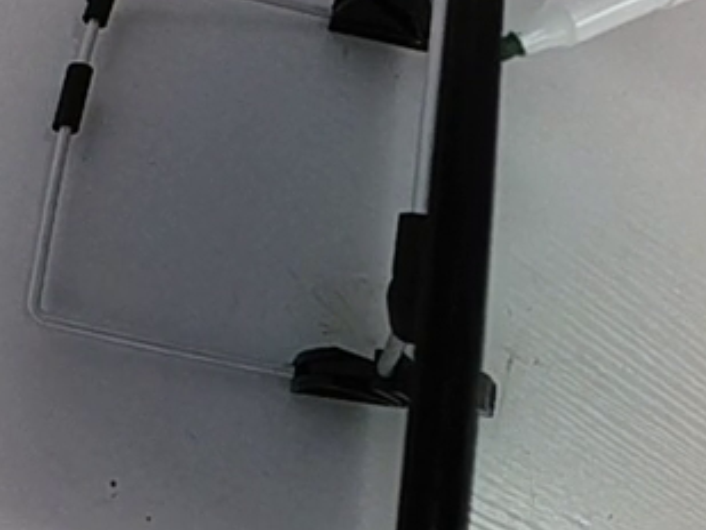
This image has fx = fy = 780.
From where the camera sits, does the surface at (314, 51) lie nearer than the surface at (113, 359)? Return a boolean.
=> false
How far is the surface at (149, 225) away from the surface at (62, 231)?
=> Roughly 34 mm.
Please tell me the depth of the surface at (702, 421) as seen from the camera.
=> Roughly 306 mm from the viewpoint.
